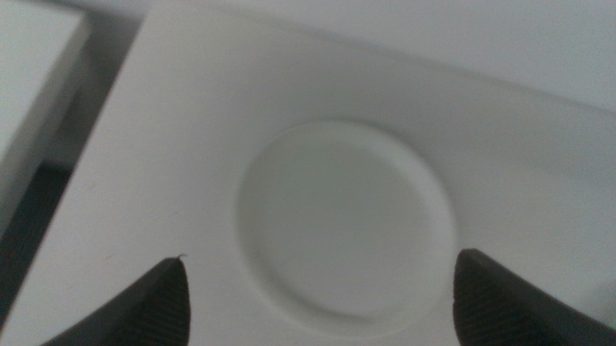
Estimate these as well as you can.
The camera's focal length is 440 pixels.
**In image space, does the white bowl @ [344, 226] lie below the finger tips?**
no

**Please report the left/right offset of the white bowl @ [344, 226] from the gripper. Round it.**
1 in right

